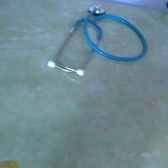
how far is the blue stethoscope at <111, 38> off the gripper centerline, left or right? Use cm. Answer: The left-right offset of the blue stethoscope at <111, 38> with respect to the end effector is 0.9 centimeters right.
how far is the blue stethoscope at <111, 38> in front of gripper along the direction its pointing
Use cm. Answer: Measured along the approach axis, the fingertips are short of the blue stethoscope at <111, 38> by 37.9 centimeters.
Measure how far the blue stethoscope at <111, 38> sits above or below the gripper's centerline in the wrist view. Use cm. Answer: According to the wrist camera, the blue stethoscope at <111, 38> sits relative to the claw's center line at 0.7 centimeters up.
